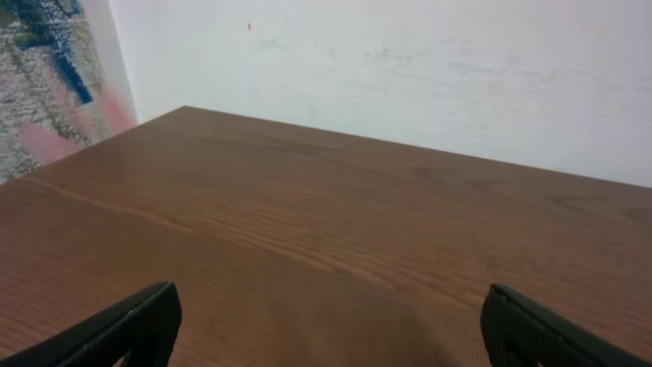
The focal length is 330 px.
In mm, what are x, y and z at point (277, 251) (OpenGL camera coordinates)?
(-55, -73, -355)

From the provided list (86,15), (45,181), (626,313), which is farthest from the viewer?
(86,15)

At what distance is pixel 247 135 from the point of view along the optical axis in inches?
24.30

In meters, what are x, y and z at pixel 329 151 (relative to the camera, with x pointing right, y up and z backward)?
(0.000, 0.056, -0.575)

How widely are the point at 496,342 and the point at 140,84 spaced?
916 mm

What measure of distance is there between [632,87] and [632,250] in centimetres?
27.2

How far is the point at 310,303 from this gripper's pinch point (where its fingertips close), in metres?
0.22

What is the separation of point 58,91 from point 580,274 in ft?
2.99

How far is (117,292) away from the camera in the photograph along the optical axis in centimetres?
29.9

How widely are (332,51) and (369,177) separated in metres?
0.27

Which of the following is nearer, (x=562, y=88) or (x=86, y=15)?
(x=562, y=88)

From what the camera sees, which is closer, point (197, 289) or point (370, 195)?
point (197, 289)

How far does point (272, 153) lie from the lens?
0.56 metres

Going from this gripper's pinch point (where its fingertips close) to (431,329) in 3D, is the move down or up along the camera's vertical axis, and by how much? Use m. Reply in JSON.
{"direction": "down", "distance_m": 0.092}

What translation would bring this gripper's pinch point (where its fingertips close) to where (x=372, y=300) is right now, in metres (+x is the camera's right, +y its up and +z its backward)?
(0.041, -0.075, -0.212)

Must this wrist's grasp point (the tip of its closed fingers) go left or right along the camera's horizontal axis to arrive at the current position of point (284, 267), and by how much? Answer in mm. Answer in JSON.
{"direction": "left", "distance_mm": 44}

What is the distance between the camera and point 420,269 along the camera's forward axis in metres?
0.34

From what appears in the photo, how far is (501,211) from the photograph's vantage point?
0.44 meters

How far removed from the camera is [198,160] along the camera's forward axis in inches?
20.50

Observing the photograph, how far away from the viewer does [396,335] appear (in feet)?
0.91

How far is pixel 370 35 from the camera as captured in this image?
1.916 ft

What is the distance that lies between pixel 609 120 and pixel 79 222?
2.516 ft

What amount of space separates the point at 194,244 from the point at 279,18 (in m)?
0.46

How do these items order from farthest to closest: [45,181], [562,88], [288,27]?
[288,27] > [562,88] > [45,181]

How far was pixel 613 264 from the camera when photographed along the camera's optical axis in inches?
14.29

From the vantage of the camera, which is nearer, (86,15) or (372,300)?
(372,300)

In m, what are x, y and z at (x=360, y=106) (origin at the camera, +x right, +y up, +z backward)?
(0.060, 0.150, -0.646)
